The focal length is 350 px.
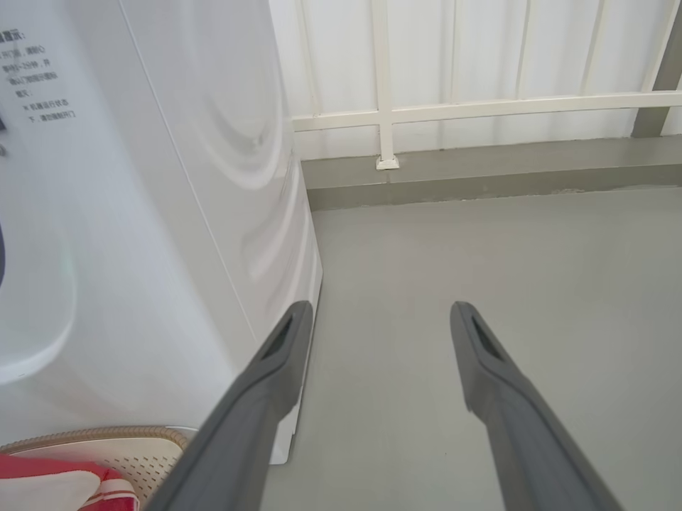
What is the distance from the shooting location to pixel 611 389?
0.460m

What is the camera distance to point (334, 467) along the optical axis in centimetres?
44.6

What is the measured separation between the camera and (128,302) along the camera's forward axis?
278 mm

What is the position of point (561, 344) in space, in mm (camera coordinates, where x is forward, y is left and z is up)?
(532, -355, -144)

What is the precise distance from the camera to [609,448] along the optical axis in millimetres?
401

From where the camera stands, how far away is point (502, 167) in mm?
948

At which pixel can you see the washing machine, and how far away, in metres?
(164, 213), 0.236 metres

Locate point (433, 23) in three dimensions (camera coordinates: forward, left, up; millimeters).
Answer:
(878, -241, 604)

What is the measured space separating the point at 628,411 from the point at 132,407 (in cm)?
60.5

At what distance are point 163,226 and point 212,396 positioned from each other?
19.1cm

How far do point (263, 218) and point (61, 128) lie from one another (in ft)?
0.738

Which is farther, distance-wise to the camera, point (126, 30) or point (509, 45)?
point (509, 45)

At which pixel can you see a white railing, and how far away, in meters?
(519, 107), 0.886 meters

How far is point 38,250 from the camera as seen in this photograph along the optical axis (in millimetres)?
277

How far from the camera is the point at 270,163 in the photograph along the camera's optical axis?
444 millimetres

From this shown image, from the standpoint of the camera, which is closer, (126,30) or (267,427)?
(267,427)

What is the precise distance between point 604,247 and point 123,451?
0.892 m

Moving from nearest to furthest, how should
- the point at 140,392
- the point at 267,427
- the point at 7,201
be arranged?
the point at 267,427, the point at 7,201, the point at 140,392

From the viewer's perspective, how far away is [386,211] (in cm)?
95.7
